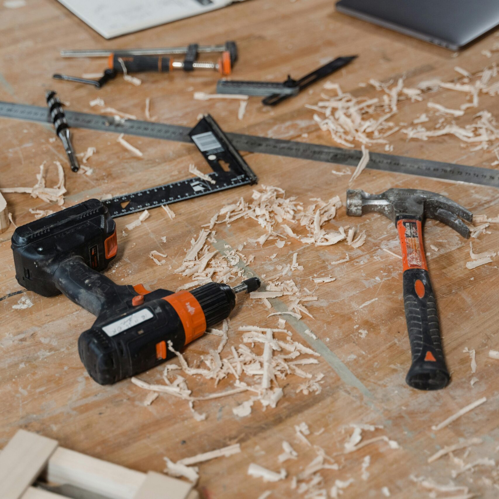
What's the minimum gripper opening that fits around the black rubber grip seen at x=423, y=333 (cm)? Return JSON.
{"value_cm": 3.5}
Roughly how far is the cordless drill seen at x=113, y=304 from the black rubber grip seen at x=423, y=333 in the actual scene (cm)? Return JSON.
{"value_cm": 36.0}
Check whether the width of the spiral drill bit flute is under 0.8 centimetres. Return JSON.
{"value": false}
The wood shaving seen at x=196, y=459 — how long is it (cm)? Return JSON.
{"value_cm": 8.2}
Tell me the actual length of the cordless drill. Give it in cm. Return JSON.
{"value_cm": 24.6}
